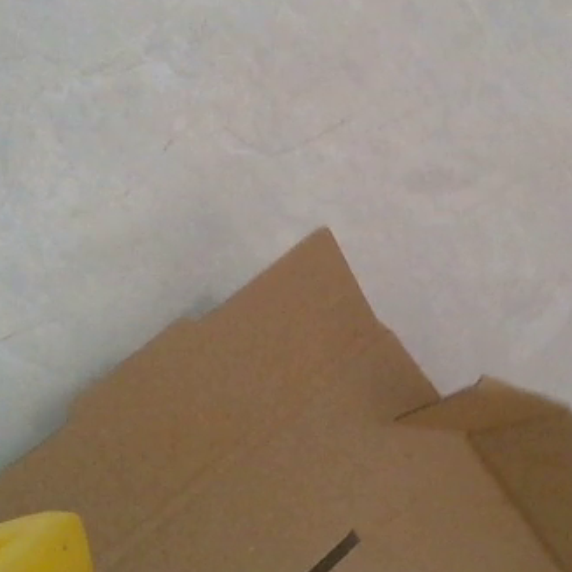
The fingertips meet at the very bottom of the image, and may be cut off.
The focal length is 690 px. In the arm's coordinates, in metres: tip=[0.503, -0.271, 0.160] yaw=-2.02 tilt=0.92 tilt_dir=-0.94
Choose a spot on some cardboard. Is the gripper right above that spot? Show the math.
Cardboard: pixel (319, 530)
Where the gripper would land: (137, 533)
Offset right in the picture: about 0.057 m
Offset up in the picture: about 0.000 m
Picture right, in the arm's axes = (cos(yaw), sin(yaw)) = (cos(-2.02), sin(-2.02)) = (-0.434, -0.901)
Picture up, in the arm's axes = (-sin(yaw), cos(yaw)) = (0.901, -0.434)
Move = offset right * picture right + offset up * picture up = 0.057 * (-0.434, -0.901) + 0.000 * (0.901, -0.434) = (-0.025, -0.051) m
Goal = tip + move = (0.503, -0.271) + (-0.025, -0.051) = (0.478, -0.322) m
Length of the move = sqrt((-0.025)^2 + (-0.051)^2) = 0.057 m
Lined up (within 0.02 m)? 0.057 >= 0.02, so no
